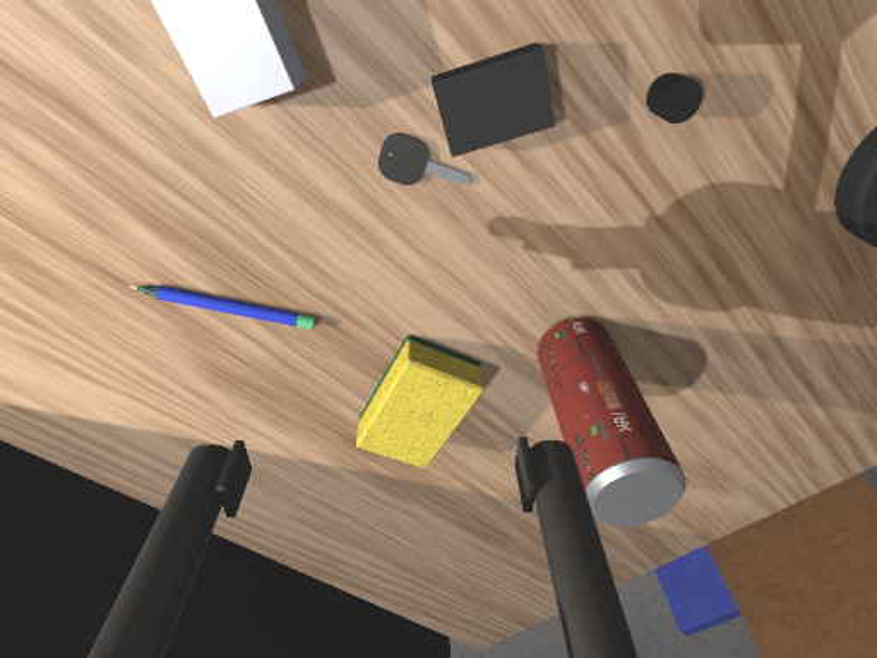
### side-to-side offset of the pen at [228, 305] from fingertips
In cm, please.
left: 11.8 centimeters

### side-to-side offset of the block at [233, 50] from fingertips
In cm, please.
left: 7.3 centimeters

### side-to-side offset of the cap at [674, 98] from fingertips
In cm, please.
right: 13.9 centimeters

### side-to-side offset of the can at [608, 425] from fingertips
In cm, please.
right: 10.8 centimeters

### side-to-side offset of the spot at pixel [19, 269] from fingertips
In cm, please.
left: 24.6 centimeters

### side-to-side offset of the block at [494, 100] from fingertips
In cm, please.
right: 4.7 centimeters

